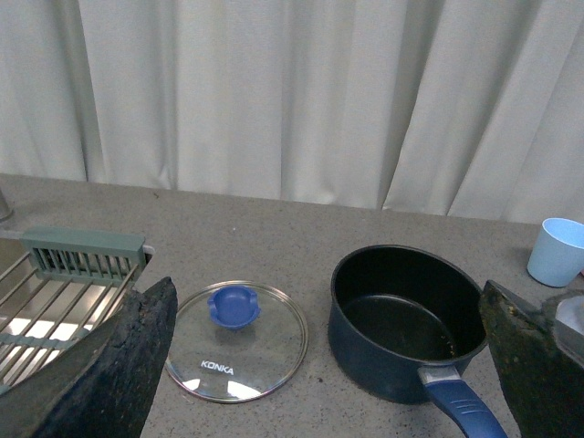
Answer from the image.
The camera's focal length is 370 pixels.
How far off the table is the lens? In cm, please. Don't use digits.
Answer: Thirty-six centimetres
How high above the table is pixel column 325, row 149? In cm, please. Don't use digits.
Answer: Eleven centimetres
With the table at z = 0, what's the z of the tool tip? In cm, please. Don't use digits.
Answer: Twenty-eight centimetres
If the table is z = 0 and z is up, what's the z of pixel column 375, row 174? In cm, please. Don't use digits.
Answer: Eight centimetres
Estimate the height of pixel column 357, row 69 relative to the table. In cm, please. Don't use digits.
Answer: Twenty-five centimetres
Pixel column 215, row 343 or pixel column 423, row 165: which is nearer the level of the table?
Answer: Pixel column 215, row 343
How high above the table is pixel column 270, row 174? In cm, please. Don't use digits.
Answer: Six centimetres
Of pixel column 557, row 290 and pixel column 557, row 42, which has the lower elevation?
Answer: Pixel column 557, row 290
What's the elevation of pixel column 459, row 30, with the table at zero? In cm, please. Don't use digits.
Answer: Thirty-two centimetres
